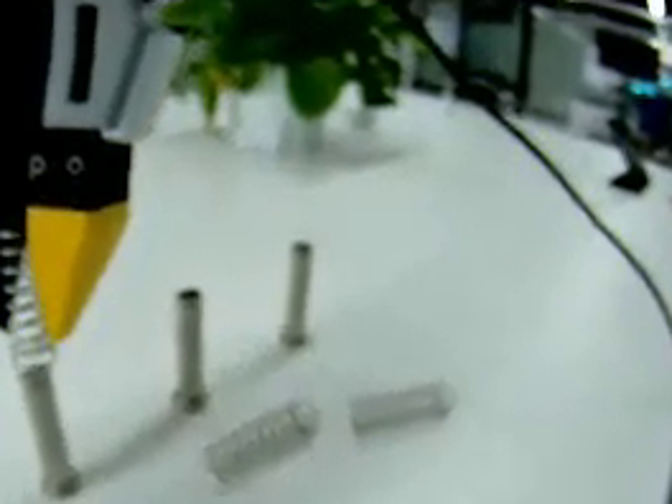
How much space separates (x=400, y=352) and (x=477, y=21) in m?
5.399

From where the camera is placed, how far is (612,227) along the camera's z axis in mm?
655

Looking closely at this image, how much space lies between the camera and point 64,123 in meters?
0.123

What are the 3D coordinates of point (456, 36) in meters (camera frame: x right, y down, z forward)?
(1.299, -2.170, 5.096)

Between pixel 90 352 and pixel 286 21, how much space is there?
1.659ft

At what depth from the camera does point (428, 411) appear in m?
0.255

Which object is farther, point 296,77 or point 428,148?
point 428,148

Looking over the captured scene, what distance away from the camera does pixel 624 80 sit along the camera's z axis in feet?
14.119

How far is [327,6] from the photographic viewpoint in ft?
2.009

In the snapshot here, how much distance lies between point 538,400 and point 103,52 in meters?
0.268

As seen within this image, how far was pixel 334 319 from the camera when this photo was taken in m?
0.332

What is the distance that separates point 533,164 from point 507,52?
4483mm

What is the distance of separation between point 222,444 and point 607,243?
0.538 meters

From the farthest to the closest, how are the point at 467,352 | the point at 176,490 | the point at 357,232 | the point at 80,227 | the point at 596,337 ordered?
the point at 357,232 > the point at 596,337 > the point at 467,352 > the point at 176,490 > the point at 80,227

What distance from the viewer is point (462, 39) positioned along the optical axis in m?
5.049

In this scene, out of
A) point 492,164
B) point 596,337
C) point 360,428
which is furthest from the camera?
point 492,164

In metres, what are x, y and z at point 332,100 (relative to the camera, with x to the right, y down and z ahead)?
(0.002, -0.192, 0.670)

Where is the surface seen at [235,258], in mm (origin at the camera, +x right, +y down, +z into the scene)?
(-75, 4, 400)

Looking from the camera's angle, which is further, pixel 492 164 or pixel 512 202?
pixel 492 164

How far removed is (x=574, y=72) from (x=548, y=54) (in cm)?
31.9

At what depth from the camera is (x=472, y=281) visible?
415 mm

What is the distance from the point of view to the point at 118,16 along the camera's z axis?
115 mm

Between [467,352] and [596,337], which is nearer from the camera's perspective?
[467,352]
